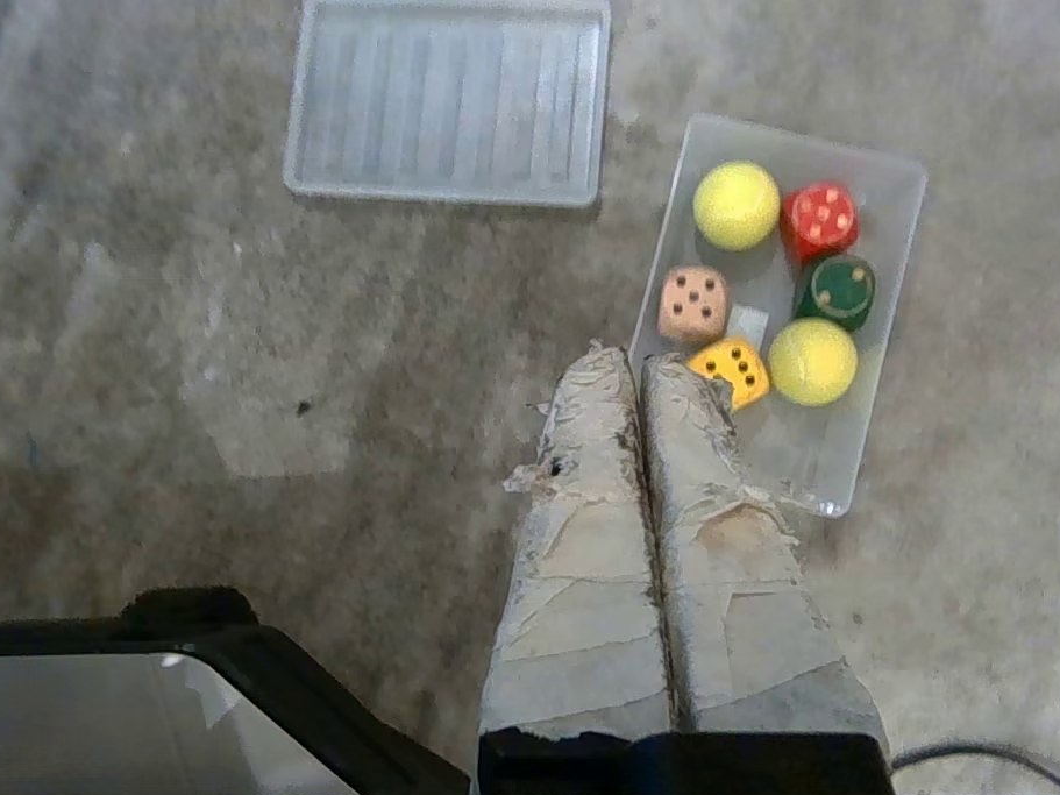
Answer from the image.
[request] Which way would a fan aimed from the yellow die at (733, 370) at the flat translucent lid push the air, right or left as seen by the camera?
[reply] Left.
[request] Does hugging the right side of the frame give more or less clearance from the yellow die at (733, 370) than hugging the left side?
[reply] Less.
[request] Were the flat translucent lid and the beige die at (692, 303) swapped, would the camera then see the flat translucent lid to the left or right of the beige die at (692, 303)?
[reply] Right.
